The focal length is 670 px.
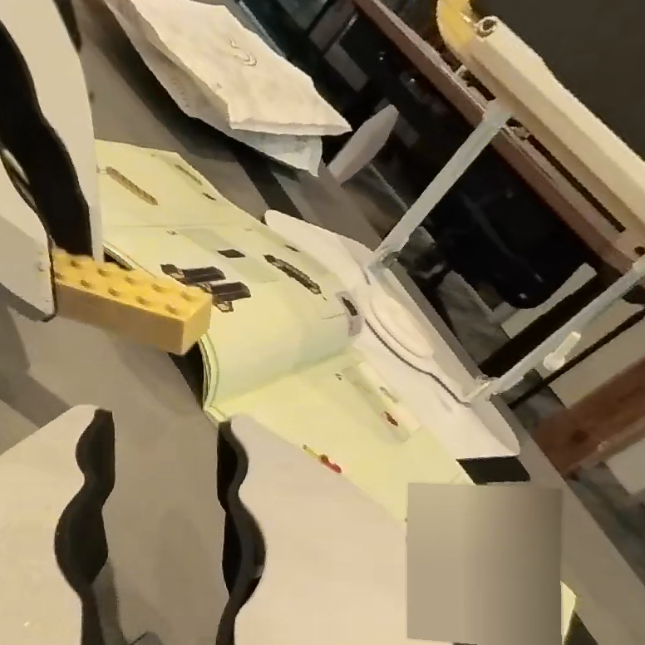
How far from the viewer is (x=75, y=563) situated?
83 millimetres

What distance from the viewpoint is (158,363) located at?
0.291m

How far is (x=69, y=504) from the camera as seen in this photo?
8.8 centimetres

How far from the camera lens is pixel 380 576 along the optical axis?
0.284ft

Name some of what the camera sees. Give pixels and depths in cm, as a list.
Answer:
- yellow brick [131,305]: 16.1 cm

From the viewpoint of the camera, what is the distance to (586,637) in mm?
399
